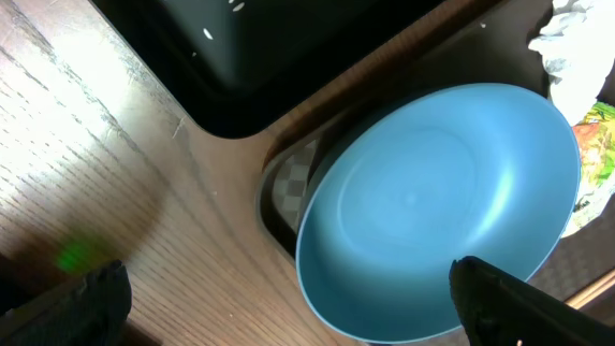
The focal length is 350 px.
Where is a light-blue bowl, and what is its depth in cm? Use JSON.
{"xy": [449, 186], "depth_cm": 27.1}
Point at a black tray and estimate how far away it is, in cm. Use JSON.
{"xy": [326, 8], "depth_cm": 20.0}
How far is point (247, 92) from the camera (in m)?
0.210
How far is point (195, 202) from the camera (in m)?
0.238
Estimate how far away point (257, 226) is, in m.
0.256
